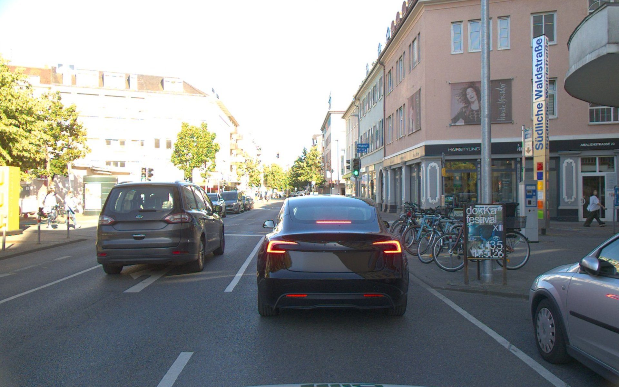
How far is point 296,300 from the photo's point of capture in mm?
5684

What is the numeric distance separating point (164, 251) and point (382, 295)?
4.66 metres

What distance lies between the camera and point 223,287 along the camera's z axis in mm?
8413

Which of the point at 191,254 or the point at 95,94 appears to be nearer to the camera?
the point at 191,254

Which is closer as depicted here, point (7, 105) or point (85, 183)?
point (7, 105)

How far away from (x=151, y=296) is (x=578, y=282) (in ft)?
18.8

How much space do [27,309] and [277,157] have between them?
57.8m

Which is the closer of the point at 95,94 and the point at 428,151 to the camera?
the point at 428,151

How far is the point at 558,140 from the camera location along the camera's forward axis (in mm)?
25297

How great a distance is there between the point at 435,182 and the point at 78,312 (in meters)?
22.6

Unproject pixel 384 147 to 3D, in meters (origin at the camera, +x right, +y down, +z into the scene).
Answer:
(5.35, -3.16, 40.03)

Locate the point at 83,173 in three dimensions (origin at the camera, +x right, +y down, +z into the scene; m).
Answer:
(-18.80, -1.34, 42.29)

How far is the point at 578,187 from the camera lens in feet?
82.3

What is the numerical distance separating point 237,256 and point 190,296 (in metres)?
4.64

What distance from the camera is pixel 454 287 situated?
27.4ft

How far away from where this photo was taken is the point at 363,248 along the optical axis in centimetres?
569

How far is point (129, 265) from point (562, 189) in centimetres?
2238

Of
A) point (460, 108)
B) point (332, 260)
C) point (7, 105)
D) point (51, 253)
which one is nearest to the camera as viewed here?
point (332, 260)

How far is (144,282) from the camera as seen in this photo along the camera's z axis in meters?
8.95

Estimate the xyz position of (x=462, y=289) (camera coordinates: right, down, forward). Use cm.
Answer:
(232, 149, 821)

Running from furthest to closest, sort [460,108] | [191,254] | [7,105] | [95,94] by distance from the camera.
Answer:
[95,94] → [460,108] → [7,105] → [191,254]

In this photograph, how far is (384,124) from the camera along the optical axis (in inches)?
1589

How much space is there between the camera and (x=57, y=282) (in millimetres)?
9256
